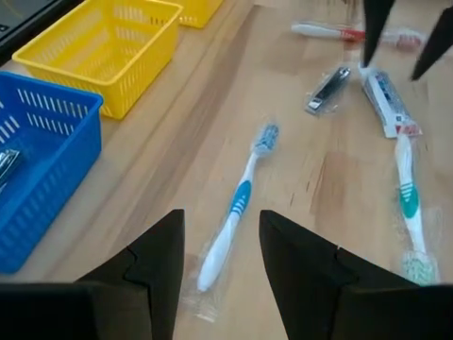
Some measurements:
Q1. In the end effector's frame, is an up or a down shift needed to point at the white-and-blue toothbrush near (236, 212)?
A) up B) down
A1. B)

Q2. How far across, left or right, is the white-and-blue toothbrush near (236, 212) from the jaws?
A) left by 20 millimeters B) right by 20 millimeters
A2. B)

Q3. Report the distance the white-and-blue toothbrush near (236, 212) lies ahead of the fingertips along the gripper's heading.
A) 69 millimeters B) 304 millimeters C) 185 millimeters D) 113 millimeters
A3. D)

